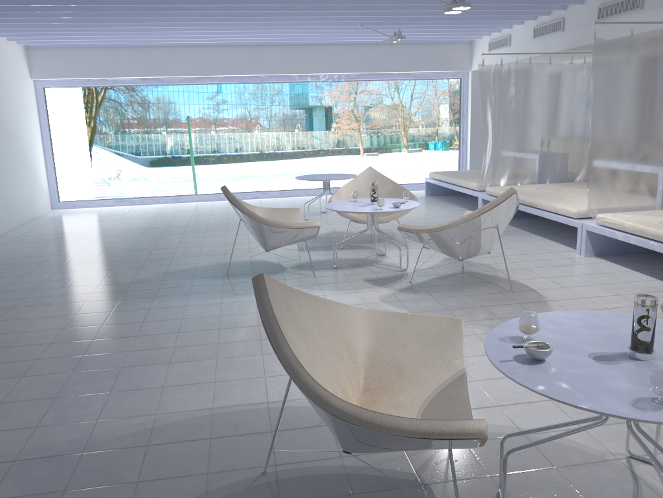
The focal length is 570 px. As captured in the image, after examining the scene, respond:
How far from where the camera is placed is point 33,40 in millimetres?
7904

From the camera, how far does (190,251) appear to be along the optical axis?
231 inches

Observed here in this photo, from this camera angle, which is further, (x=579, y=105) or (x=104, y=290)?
(x=579, y=105)

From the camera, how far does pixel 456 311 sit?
3790mm

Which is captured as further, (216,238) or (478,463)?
(216,238)

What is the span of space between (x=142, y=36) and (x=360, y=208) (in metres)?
5.17

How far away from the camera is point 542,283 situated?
14.3 feet

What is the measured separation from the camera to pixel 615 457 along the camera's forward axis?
2.14 m

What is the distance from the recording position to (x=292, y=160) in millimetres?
11310

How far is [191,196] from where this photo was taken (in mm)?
9555

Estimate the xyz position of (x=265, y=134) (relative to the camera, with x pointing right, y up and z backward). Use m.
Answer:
(-1.27, 2.21, -11.12)

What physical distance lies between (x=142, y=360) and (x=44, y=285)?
82.4 inches

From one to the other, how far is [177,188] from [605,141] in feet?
26.6

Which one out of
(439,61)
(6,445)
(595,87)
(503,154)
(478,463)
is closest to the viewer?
(478,463)

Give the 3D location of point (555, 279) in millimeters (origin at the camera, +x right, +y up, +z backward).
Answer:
(1735, -238, -4440)

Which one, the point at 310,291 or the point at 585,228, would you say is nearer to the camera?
the point at 310,291

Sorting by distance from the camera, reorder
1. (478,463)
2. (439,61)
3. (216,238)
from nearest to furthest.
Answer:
(478,463)
(216,238)
(439,61)

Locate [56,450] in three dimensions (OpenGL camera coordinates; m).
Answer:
(-1.10, -0.81, -2.31)

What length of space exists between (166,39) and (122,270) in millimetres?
4723

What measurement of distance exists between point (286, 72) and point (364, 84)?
2.44 m

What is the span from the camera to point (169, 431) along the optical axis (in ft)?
7.94

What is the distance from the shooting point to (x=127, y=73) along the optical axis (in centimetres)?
886

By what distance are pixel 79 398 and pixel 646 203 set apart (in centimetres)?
484
